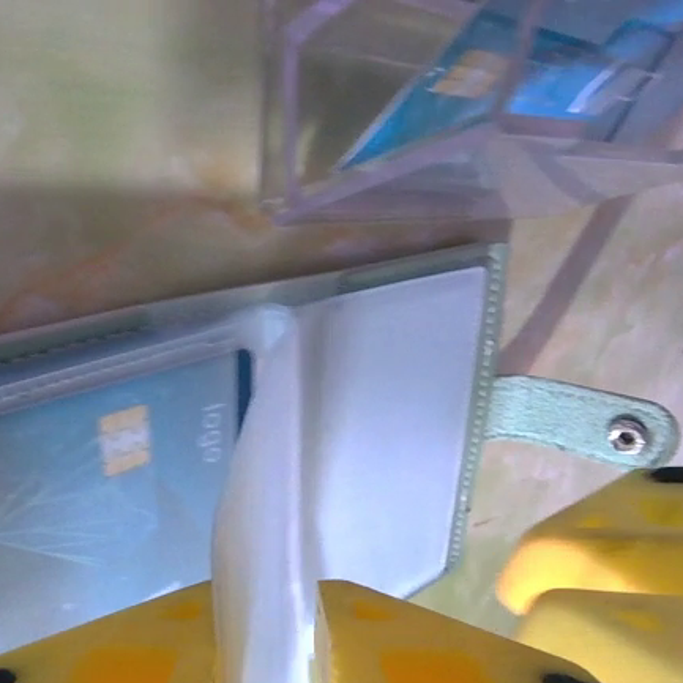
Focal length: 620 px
<question>From the camera, how far is the blue credit card at (84,496)? A rough figure will do.</question>
<answer>~10 cm</answer>
<question>is it lined up with the blue credit card at (84,496) within 1 cm or not</question>
<answer>no</answer>
